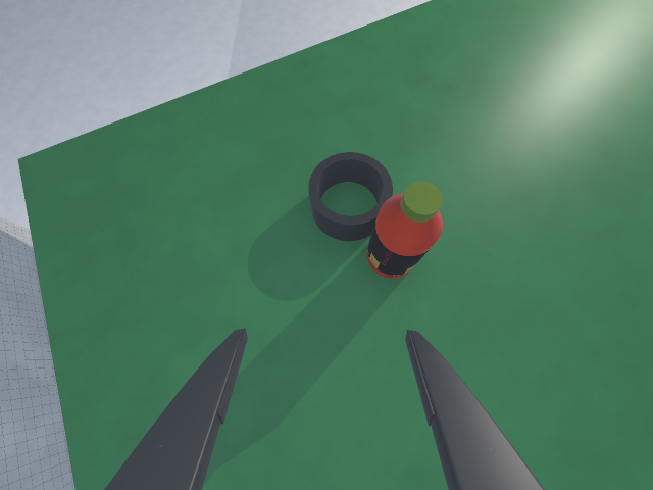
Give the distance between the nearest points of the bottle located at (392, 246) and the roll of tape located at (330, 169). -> 0.6cm
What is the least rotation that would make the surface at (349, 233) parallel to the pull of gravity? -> 0 deg
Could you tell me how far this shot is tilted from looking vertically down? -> 21 deg
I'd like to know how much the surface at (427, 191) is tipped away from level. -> 0 deg
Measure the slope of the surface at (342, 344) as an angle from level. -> 0 deg
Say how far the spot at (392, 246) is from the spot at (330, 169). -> 14.4cm
